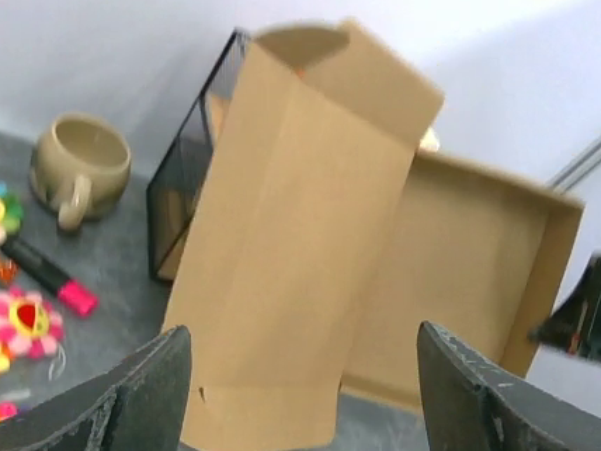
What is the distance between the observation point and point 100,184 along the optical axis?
0.586m

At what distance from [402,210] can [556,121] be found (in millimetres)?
466

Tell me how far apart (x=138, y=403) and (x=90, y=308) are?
1.578 feet

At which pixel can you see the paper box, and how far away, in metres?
(302,212), 0.457 metres

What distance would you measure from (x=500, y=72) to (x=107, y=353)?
0.645 metres

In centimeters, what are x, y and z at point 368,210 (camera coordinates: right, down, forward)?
(6.4, -1.4, 51.8)

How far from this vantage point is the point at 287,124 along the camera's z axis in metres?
0.422

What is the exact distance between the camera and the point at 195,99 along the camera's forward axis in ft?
2.371

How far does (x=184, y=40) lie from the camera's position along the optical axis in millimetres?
665

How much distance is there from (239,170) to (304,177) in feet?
0.200

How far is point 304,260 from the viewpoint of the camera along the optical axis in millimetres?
474

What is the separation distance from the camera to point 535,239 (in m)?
0.588

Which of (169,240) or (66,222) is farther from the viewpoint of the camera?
(169,240)

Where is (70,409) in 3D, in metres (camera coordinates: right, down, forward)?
(-0.038, 0.031, 0.090)

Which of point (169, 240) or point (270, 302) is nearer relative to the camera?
point (270, 302)

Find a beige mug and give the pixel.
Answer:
(84, 163)

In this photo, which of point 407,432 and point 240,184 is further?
point 407,432

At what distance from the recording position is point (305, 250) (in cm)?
47.2

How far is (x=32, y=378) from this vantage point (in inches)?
18.76
